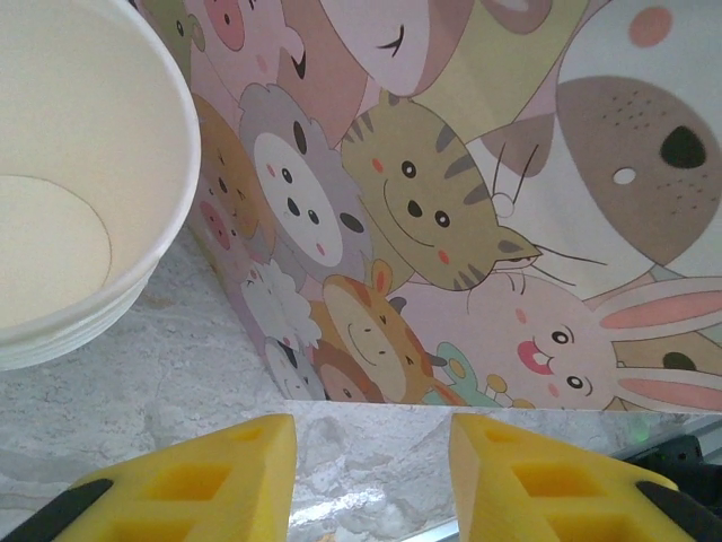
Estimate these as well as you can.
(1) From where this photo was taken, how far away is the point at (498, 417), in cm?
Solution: 36.3 cm
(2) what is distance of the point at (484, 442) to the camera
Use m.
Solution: 0.075 m
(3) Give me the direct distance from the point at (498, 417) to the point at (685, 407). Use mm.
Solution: 294 mm
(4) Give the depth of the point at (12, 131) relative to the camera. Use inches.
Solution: 5.7 in
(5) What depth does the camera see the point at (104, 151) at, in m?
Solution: 0.143 m
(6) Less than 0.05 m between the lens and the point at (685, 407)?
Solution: no
